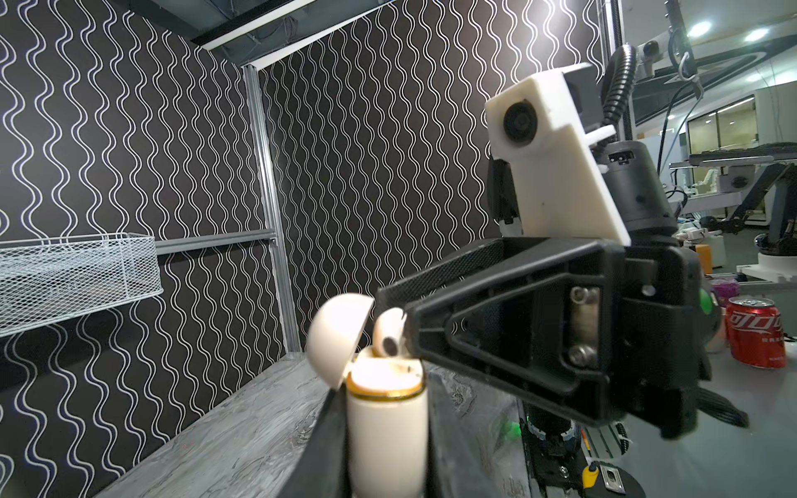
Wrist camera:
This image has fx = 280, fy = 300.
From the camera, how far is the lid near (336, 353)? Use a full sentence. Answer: The range from the camera to the lid near (336, 353) is 7.9 centimeters.
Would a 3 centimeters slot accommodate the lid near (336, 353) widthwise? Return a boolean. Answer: true
